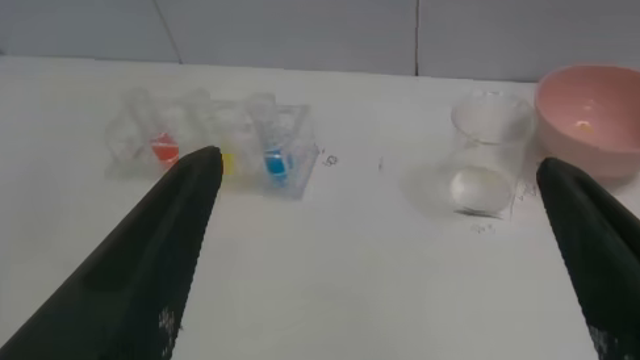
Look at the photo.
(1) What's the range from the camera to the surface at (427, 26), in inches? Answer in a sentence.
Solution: The picture puts the surface at (427, 26) at a depth of 22.3 in.
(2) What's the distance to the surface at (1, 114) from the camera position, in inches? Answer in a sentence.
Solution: The distance from the camera to the surface at (1, 114) is 27.9 in.
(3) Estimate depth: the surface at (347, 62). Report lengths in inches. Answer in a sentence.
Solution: Relative to the camera, the surface at (347, 62) sits at a depth of 25.3 in.
